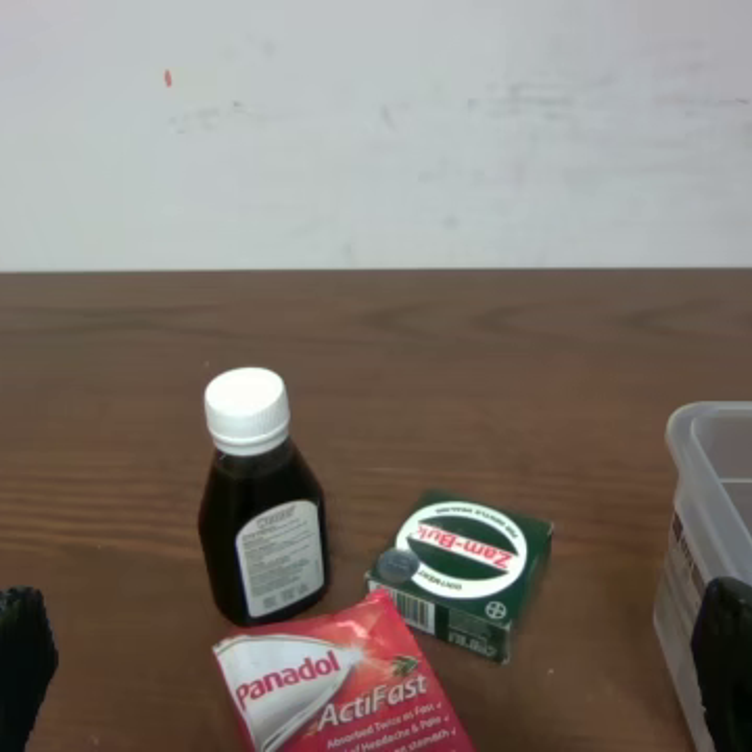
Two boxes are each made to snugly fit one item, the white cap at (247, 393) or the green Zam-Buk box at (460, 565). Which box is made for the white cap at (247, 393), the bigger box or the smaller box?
the smaller box
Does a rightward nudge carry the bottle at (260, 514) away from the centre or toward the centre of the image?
toward the centre
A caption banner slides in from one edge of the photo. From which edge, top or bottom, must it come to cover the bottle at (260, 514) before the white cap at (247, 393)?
bottom
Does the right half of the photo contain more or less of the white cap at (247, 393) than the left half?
less
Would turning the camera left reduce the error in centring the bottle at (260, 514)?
yes
